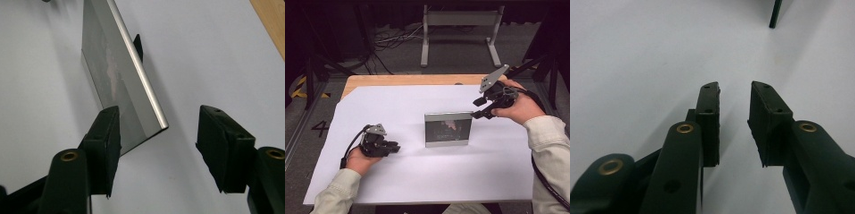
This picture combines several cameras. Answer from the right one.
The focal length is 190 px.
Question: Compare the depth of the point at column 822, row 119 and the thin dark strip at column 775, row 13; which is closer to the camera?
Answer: the point at column 822, row 119

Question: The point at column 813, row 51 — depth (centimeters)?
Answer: 16.9 centimeters

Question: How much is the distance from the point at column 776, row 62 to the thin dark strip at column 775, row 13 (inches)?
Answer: 1.8 inches

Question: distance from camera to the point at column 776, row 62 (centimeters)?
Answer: 15.7 centimeters

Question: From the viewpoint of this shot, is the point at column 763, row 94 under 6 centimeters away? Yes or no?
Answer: no

